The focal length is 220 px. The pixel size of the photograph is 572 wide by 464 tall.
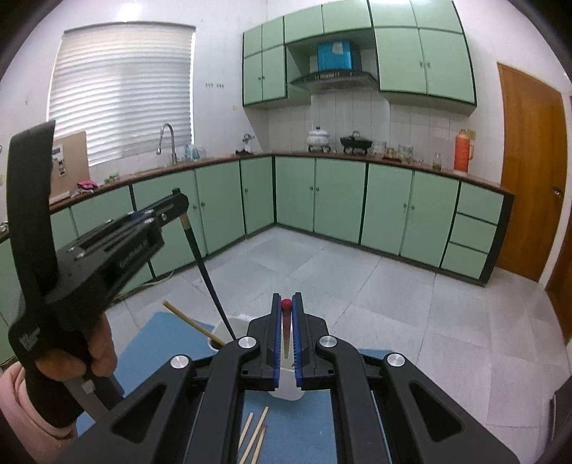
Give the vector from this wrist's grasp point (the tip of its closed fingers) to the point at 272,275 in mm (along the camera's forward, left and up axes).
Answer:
(1403, 95, -188)

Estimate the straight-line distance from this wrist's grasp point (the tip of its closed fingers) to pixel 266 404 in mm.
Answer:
283

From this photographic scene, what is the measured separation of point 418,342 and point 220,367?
47.35 inches

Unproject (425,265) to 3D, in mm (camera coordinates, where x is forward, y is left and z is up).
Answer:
(1492, -1109, -175)

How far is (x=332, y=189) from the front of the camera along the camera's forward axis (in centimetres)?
179.0

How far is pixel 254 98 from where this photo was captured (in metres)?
2.01

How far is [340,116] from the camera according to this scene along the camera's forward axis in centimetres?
197.3

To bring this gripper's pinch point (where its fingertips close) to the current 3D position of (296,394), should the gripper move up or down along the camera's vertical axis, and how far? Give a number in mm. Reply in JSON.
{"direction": "down", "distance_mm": 200}

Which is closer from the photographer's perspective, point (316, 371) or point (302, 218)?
point (316, 371)

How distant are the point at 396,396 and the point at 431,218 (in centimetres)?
167.1

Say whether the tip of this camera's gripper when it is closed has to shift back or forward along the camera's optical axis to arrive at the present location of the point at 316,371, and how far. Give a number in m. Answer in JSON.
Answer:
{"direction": "back", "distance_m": 0.065}

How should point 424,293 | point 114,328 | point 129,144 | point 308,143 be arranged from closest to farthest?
point 114,328
point 424,293
point 129,144
point 308,143

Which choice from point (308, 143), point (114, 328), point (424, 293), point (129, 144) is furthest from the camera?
point (308, 143)

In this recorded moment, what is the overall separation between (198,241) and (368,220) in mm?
1351

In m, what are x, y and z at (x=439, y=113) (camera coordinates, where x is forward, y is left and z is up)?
(1.354, -1.392, 1.176)

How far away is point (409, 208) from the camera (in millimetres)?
1429

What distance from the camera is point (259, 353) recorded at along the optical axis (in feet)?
0.24

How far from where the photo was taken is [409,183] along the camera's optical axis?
1.36 m

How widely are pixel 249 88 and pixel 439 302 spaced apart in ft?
8.76

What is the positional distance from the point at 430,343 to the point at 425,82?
1.72 meters

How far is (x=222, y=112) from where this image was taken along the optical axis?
1971 millimetres

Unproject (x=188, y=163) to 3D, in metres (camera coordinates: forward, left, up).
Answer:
(1.452, 0.725, 0.597)

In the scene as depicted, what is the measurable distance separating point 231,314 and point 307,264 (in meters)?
0.71

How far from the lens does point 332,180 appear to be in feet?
5.75

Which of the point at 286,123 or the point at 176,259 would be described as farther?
the point at 286,123

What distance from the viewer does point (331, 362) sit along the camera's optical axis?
0.07 m

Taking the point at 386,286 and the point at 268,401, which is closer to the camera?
the point at 268,401
